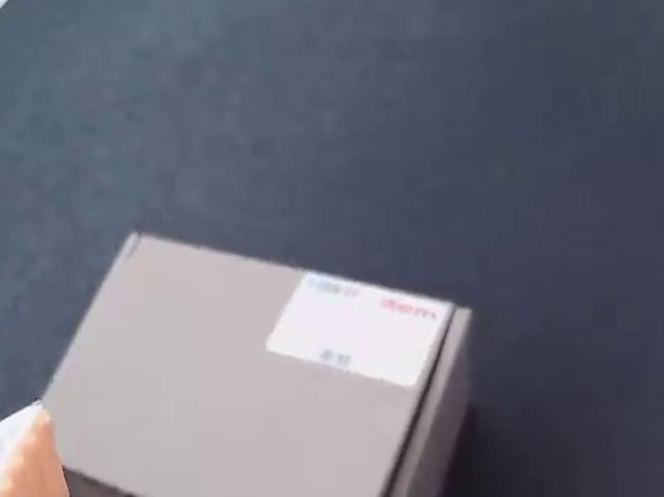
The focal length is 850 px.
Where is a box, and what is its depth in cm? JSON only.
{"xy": [257, 415], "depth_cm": 34.4}
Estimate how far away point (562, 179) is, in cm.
51.7
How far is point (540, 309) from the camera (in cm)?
46.8
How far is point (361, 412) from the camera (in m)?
0.339
